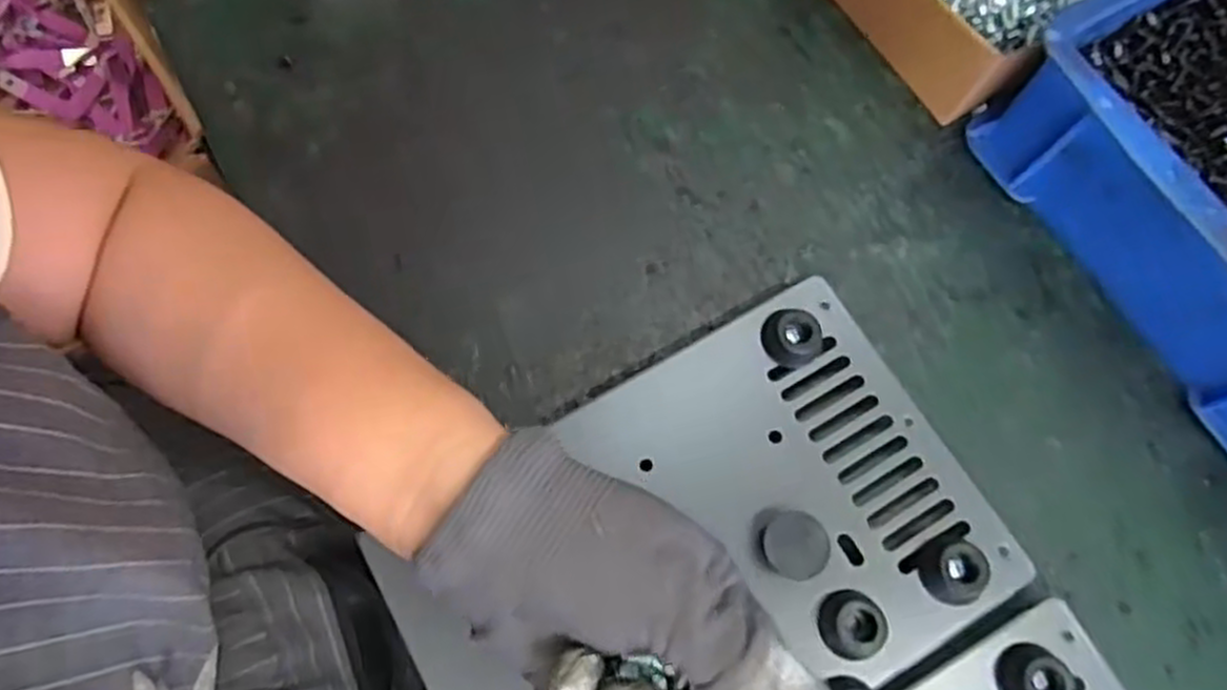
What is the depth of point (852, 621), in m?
0.308
